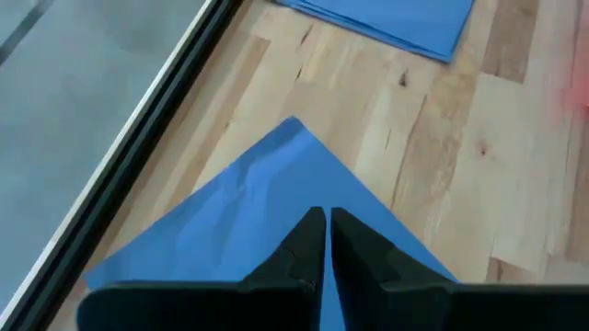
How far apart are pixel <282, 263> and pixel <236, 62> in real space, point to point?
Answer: Roughly 0.30 meters.
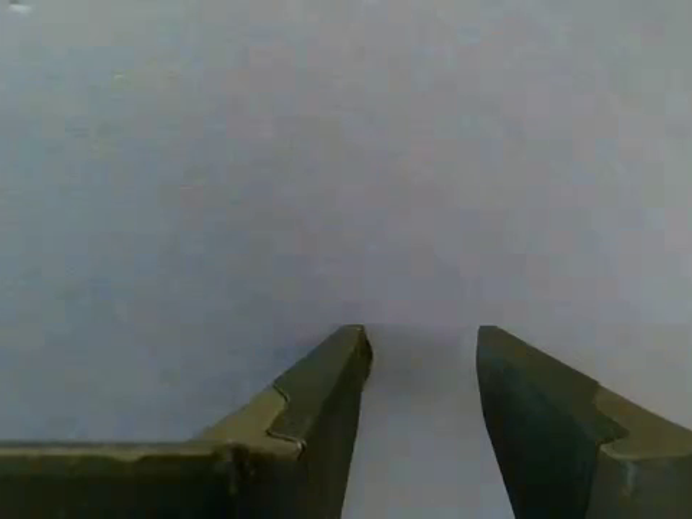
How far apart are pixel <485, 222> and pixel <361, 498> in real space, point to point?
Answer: Roughly 0.07 meters.
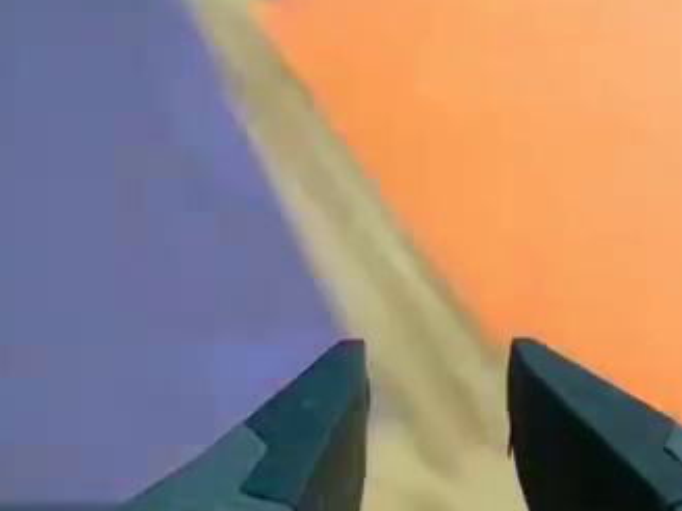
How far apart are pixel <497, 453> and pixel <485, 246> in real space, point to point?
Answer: Roughly 0.08 meters.
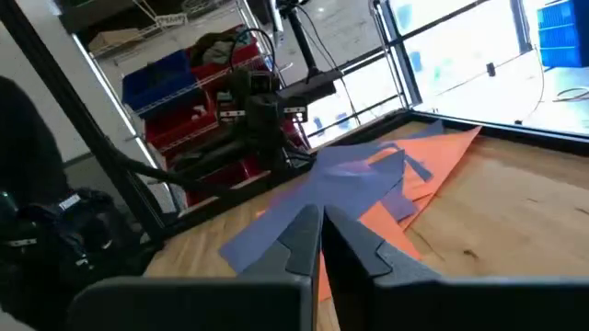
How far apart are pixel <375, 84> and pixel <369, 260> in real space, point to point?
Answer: Roughly 3.49 meters.
